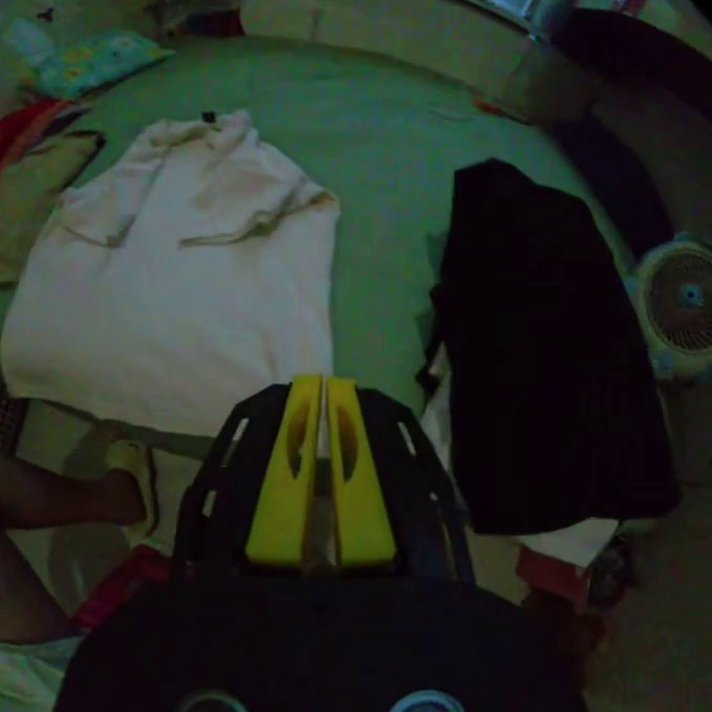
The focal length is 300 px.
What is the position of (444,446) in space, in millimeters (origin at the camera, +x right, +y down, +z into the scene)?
(126, 123, 391)

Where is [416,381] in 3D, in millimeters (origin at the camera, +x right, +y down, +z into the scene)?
(93, 37, 442)

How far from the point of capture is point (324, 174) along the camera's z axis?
0.584 meters

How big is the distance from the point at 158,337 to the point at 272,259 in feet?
0.731

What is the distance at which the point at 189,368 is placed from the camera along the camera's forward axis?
1.281 ft

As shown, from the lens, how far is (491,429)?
1.146 feet

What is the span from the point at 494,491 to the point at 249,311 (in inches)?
17.09

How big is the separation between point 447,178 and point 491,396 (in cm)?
58.9

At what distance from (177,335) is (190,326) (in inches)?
0.93

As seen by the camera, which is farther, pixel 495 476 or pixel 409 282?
pixel 409 282

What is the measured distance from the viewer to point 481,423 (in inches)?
14.16

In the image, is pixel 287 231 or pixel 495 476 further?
pixel 287 231

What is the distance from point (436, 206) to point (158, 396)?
656mm

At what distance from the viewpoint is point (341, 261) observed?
499 millimetres

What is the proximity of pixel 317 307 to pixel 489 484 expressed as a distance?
1.168ft

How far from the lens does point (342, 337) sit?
45.0 centimetres

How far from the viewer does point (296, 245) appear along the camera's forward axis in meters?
0.488

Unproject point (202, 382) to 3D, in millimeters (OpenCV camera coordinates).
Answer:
(-222, 34, 389)

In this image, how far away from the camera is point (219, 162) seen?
1.817ft

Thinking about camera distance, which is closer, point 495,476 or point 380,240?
point 495,476

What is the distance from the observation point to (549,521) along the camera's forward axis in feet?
0.981
